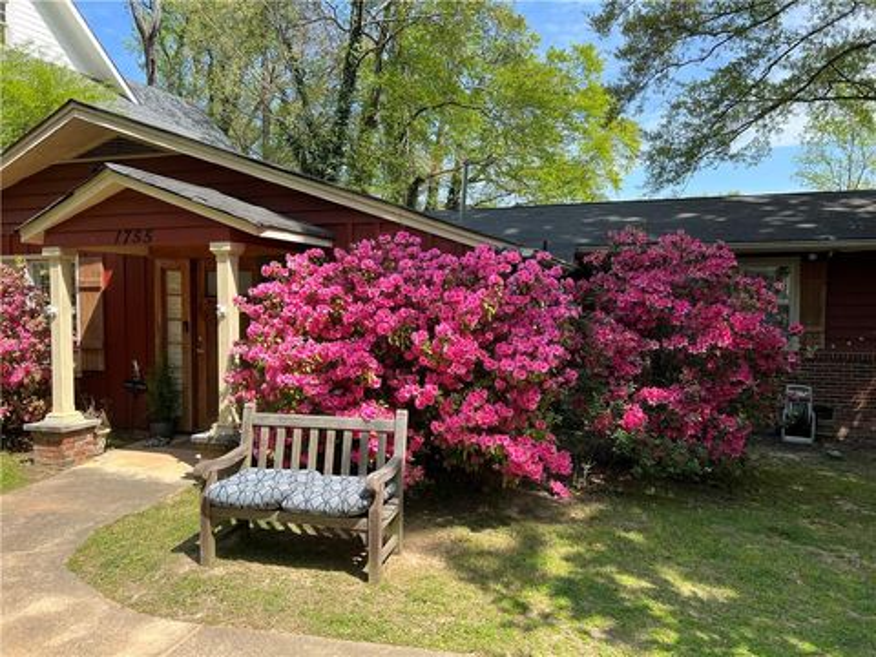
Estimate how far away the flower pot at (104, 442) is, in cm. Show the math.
Endpoints: (102, 426), (102, 453)
True size ≈ 31.2 cm
Size in pixels = 453 - 426 = 27 px
Focal length ≈ 640 px
Depth = focal length × true size / size in pixels = 640 × 31.2 / 27 = 739.6 cm
